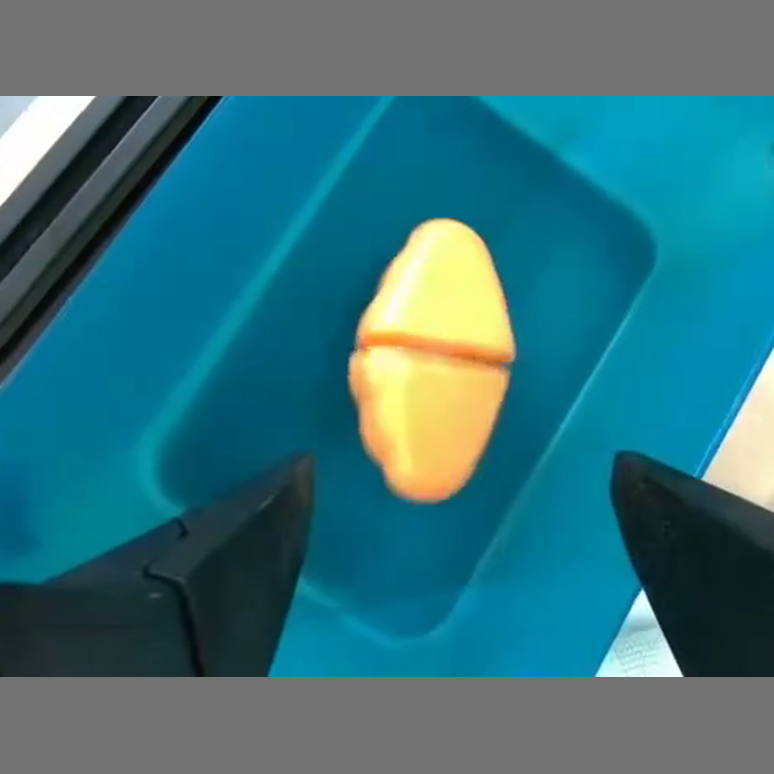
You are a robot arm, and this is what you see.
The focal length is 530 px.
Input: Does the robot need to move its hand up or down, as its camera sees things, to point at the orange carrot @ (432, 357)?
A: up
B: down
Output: A
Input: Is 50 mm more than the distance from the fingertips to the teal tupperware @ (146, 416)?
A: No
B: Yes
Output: A
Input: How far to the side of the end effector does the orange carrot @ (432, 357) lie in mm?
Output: 9 mm to the left
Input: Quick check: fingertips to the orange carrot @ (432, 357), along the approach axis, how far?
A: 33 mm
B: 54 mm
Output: A
